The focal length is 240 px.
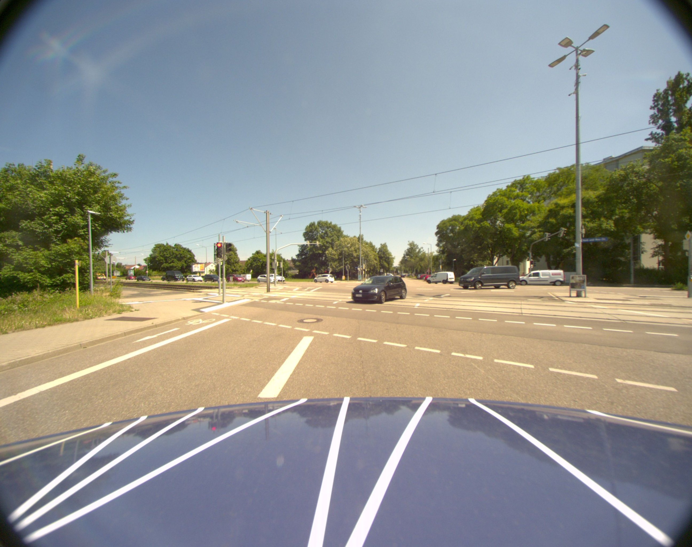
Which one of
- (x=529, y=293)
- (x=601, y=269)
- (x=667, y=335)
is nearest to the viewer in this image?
(x=667, y=335)

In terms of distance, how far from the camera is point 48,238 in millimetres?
14231

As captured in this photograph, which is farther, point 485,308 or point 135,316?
point 485,308

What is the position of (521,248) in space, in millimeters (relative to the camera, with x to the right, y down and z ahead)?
(30880, -4887, 43199)

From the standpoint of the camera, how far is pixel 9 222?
572 inches

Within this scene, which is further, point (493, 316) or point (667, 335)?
point (493, 316)

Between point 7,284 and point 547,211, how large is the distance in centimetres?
5401

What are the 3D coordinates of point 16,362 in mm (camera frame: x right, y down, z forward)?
(-6278, 1629, 4614)

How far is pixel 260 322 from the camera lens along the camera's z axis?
851 cm

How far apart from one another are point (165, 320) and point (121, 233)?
54.2ft

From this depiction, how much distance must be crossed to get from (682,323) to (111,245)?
3257 cm

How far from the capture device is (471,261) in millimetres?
73684

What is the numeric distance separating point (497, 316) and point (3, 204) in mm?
26388

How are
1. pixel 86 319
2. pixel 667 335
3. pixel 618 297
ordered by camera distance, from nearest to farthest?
pixel 667 335 → pixel 86 319 → pixel 618 297

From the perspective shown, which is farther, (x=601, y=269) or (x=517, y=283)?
(x=601, y=269)

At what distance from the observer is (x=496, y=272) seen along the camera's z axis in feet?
66.3

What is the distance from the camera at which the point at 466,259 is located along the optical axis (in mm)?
75385

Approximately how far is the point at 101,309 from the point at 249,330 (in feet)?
19.9

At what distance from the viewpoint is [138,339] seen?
664cm

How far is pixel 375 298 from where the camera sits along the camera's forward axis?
1268 cm

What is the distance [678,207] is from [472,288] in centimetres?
2214

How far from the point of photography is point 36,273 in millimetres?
13361

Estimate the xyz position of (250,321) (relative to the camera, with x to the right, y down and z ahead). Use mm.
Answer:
(-3461, 1634, 8676)
